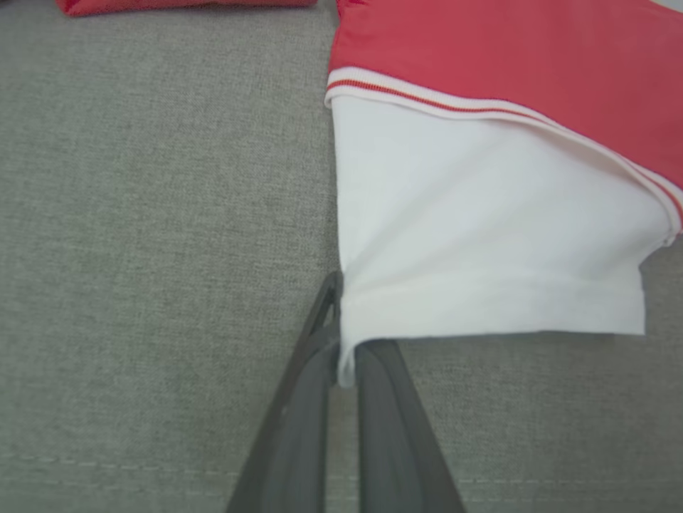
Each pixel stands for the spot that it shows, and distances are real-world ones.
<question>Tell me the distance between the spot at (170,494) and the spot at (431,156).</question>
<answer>14.6 cm.</answer>
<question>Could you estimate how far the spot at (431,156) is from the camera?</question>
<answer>14.1 cm.</answer>
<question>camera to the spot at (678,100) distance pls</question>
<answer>17.6 cm.</answer>
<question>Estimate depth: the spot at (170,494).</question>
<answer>10.1 cm.</answer>
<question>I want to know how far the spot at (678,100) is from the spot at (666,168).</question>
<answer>6.1 cm.</answer>
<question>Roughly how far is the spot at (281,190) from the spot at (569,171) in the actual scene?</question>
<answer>11.9 cm.</answer>
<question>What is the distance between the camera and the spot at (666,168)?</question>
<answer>15.1 cm.</answer>
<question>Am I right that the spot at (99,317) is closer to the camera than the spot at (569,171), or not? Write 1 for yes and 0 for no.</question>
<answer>1</answer>
